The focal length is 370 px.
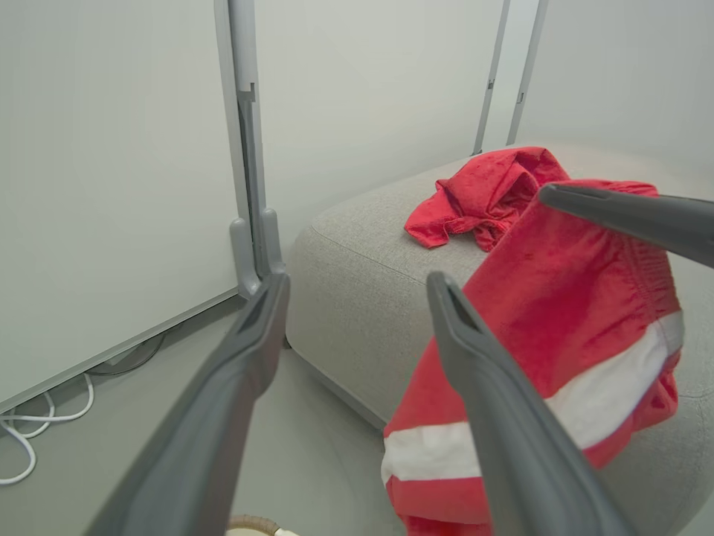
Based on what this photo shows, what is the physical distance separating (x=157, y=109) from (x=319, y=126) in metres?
0.358

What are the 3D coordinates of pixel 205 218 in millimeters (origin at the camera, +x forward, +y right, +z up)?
(708, -293, 97)

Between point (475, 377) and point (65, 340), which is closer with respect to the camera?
point (475, 377)

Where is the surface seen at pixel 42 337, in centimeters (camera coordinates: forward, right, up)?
(56.6, -49.1, -10.9)

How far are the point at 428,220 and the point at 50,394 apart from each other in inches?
29.09

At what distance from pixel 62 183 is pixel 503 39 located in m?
1.381

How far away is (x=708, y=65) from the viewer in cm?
87.4

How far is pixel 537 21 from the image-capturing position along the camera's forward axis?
1.152 meters

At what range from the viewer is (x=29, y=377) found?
57.1 cm

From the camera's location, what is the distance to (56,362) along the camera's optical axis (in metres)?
0.595

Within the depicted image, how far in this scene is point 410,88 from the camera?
101.3 centimetres

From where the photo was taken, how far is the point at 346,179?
3.193ft

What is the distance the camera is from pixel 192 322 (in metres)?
0.843

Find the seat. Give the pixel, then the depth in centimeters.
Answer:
(353,275), 46.7 centimeters

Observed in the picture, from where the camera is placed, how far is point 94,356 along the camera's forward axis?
640mm

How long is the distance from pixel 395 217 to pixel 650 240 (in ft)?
1.273

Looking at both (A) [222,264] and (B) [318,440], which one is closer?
(B) [318,440]

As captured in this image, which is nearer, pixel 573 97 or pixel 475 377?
pixel 475 377
